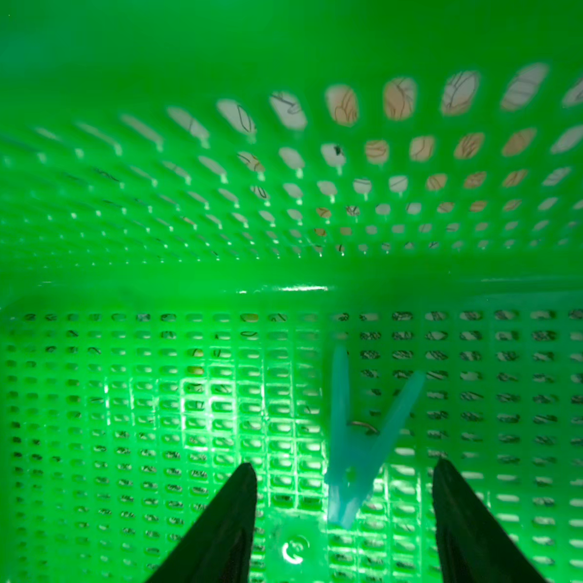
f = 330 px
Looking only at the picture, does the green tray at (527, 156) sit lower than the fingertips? no
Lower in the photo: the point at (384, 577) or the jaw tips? the point at (384, 577)
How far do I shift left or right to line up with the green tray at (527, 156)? 3.9 cm to the right
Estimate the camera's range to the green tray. 6.8 cm
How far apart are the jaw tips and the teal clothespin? 3.2 cm
